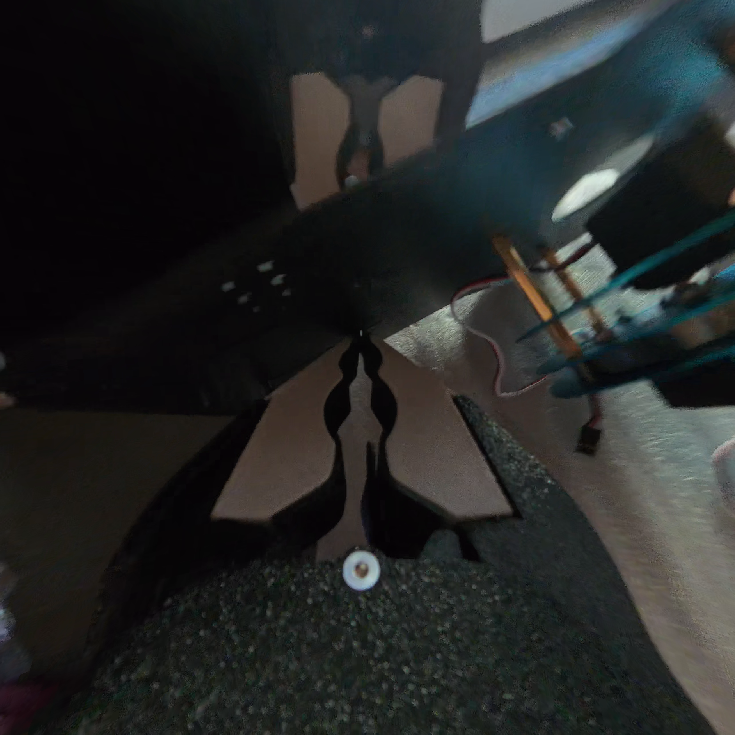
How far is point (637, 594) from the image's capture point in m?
0.14

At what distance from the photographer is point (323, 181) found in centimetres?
13.4

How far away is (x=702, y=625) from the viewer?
13.1 cm

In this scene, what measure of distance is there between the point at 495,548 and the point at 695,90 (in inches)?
5.37

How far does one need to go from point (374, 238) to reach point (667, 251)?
0.08 metres

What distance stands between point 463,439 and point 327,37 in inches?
6.29

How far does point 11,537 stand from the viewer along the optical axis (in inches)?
7.12

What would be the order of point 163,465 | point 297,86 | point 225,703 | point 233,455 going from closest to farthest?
point 225,703 → point 233,455 → point 297,86 → point 163,465

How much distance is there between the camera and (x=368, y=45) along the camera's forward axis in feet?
0.41

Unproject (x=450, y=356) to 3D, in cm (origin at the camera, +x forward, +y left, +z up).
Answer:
(19.0, -5.0, 0.7)

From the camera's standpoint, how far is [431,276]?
0.13 m

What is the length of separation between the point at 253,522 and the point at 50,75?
0.704 feet

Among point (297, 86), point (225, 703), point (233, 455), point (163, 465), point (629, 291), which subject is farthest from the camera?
point (163, 465)

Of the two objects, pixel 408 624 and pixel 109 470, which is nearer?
pixel 408 624

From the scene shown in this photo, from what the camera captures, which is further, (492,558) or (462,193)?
(462,193)

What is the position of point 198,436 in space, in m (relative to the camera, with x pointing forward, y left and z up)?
(0.192, 0.104, -0.043)

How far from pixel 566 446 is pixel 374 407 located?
0.385 ft

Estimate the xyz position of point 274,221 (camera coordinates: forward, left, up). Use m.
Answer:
(0.255, 0.075, 0.118)

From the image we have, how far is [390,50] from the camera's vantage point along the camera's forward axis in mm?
124

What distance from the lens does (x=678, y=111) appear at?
9.5cm

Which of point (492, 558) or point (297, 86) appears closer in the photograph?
point (492, 558)

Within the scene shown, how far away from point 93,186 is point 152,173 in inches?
1.35

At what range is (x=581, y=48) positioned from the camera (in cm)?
7.4
